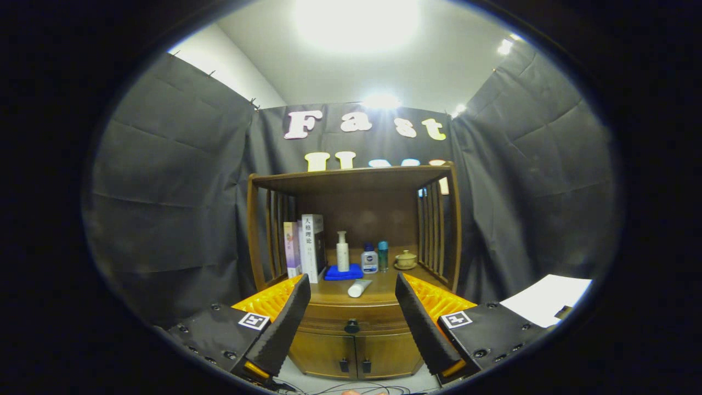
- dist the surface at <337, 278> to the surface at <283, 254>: 21.1 centimetres
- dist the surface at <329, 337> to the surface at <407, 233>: 54.5 centimetres
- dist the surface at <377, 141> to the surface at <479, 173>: 82.9 centimetres
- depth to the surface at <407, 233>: 72.7 centimetres
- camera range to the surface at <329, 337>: 34.7 centimetres
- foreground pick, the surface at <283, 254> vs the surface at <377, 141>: the surface at <283, 254>
